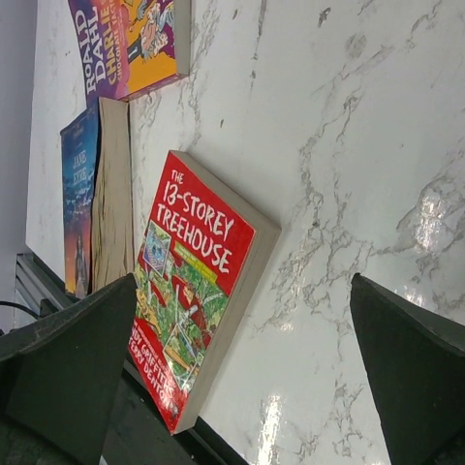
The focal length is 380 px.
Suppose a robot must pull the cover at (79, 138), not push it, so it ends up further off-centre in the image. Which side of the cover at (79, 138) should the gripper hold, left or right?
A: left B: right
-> A
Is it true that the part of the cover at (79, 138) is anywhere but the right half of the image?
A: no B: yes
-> B
